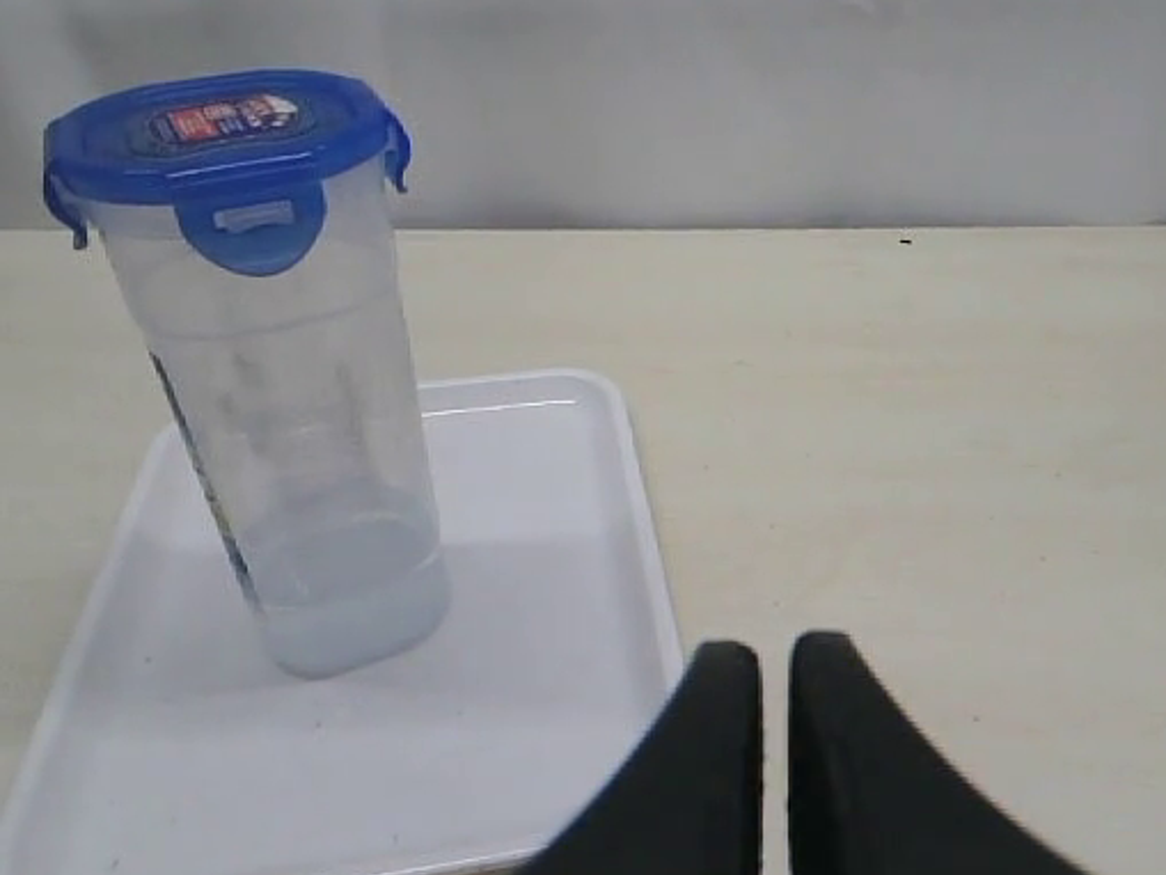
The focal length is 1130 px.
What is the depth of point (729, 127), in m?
0.667
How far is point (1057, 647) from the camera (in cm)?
40.0
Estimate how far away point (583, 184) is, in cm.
69.5
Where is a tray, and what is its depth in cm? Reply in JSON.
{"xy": [195, 782], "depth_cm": 34.9}
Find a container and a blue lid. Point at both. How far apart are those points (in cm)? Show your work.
Container: at (232, 191), depth ≈ 28.6 cm
Blue lid: at (216, 145), depth ≈ 29.6 cm
Offset across the image ≈ 1.6 cm
Depth offset = 29.6 − 28.6 = 1.0 cm
Distance = √(offset across the image² + depth offset²) = √(1.6² + 1.0²) = 1.9 cm
